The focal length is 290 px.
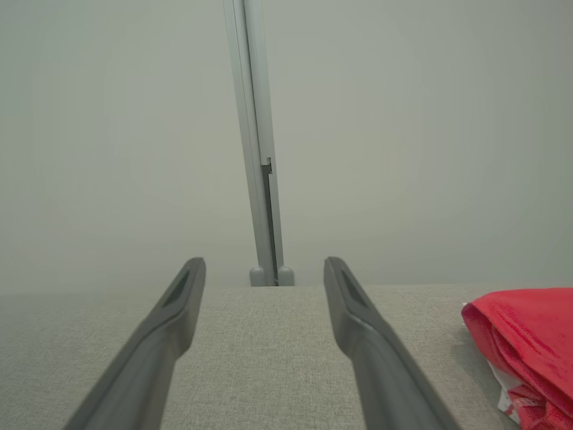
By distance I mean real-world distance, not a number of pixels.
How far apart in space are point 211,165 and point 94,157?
10.88 inches

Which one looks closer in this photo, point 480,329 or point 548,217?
point 480,329

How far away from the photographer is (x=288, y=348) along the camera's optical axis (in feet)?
0.854

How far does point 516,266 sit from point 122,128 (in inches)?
35.06

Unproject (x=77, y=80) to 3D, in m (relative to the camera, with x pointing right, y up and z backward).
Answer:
(-0.441, 0.286, -0.596)

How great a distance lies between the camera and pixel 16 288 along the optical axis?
764 mm

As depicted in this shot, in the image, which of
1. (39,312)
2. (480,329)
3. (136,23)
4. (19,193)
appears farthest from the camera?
(19,193)

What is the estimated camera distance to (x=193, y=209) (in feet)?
2.175

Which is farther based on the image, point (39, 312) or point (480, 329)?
point (39, 312)

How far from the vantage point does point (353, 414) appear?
0.641ft

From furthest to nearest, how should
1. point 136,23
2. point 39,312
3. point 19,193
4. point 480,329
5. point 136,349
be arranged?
point 19,193 > point 136,23 > point 39,312 > point 480,329 > point 136,349

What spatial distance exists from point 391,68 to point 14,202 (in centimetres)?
91.9

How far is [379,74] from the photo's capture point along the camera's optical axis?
0.565 metres

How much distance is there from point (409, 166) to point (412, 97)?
4.94 inches

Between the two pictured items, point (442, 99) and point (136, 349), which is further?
point (442, 99)

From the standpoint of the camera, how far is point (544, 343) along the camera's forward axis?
0.185m

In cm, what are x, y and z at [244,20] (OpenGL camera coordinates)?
(-7.9, 36.0, -56.1)

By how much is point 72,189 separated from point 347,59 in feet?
2.190

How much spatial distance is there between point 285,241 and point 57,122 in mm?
580

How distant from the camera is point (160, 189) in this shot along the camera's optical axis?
0.654 m

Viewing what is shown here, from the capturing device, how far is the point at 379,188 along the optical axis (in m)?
0.620

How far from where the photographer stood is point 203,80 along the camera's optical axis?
588 millimetres

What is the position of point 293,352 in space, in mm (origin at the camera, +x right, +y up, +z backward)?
(7, -123, -256)
